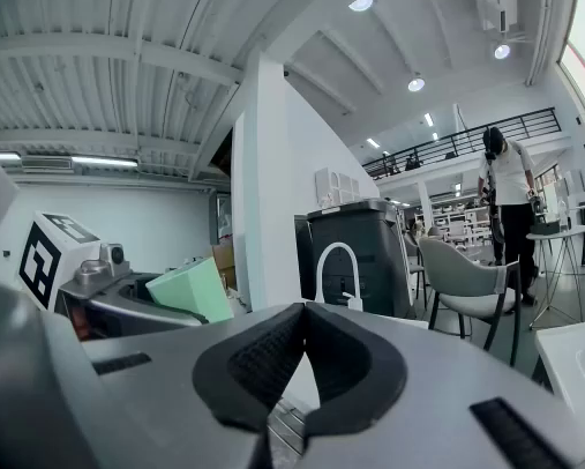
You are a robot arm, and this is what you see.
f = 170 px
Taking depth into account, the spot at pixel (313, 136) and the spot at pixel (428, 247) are 8.6 ft apart.
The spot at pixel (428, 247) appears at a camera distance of 2.2 ft.
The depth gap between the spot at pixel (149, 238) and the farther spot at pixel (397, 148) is 7.6 ft.
